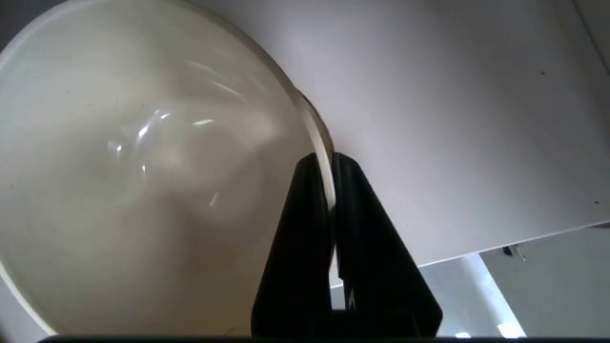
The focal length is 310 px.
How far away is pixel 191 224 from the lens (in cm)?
19.1

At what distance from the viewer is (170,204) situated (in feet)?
0.623

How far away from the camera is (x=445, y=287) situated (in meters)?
0.538

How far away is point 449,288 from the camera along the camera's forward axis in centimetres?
53.6

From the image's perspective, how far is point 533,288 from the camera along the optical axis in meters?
0.344

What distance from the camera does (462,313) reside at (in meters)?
0.527

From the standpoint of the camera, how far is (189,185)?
18.9cm

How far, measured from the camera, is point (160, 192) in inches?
7.45

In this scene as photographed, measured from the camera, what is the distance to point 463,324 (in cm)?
52.5
